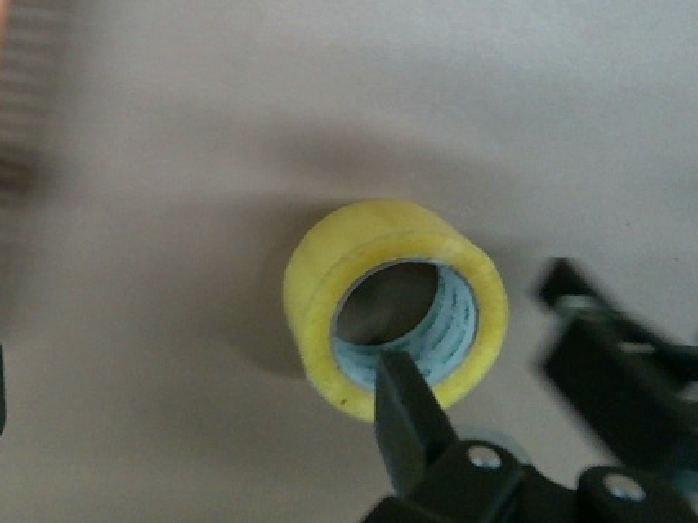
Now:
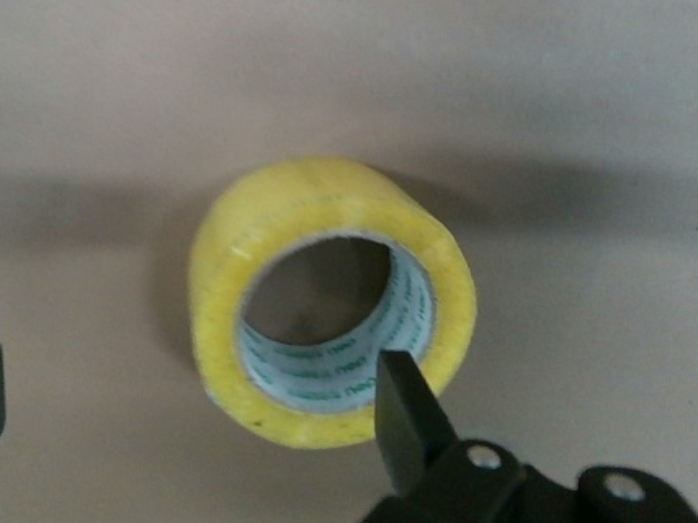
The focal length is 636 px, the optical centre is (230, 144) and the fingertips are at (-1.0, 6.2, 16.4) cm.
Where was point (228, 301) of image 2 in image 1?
[327, 308]
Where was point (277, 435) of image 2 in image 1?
[356, 411]
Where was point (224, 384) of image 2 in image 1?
[320, 371]
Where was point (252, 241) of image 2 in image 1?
[343, 264]
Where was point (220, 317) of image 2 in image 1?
[320, 320]
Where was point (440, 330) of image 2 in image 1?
[481, 333]
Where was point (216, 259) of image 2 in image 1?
[316, 276]
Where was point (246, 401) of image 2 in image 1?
[334, 384]
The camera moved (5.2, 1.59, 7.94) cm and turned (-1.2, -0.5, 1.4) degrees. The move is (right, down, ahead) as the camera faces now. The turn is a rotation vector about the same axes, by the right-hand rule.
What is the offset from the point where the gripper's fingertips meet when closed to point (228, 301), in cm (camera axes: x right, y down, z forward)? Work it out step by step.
In image 1: (327, 308)
Lens distortion: small
Without the rotation = (327, 308) rotated by (1.2, 0.5, -1.4) degrees = (336, 292)
Disparity in x = 336 − 228 = 108 px
Pixels from centre = 336 − 230 = 106 px
Depth = (focal length × move right − pixels from centre × move ahead) / disparity = (636 × 5.2 − 106 × 7.94) / 108 = (3307.2 − 841.64) / 108 = 2465.56 / 108 = 22.8 cm
Right of the camera = (x − centre x) × depth / focal length = (228 − 230) × 22.8 / 636 = -0.1 cm
Down from the camera = (y − centre y) × depth / focal length = (301 − 144) × 22.8 / 636 = 5.6 cm
From the fingertips = (right, down, depth) − fingertips = (-0.1, 5.6, 22.8) − (-1.0, 6.2, 16.4) = (0.9, -0.6, 6.4) cm
Would the fingertips close on that exact spot? no
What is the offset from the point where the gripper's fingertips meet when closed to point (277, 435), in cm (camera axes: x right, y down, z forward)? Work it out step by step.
In image 1: (356, 411)
Lens distortion: small
Without the rotation = (356, 411) rotated by (1.2, 0.5, -1.4) degrees = (367, 393)
Disparity in x = 367 − 277 = 90 px
Pixels from centre = 367 − 230 = 137 px
Depth = (focal length × move right − pixels from centre × move ahead) / disparity = (636 × 5.2 − 137 × 7.94) / 90 = (3307.2 − 1087.78) / 90 = 2219.42 / 90 = 24.7 cm
Right of the camera = (x − centre x) × depth / focal length = (277 − 230) × 24.7 / 636 = 1.8 cm
Down from the camera = (y − centre y) × depth / focal length = (435 − 144) × 24.7 / 636 = 11.3 cm
From the fingertips = (right, down, depth) − fingertips = (1.8, 11.3, 24.7) − (-1.0, 6.2, 16.4) = (2.8, 5.1, 8.3) cm
Would the fingertips close on that exact spot? no
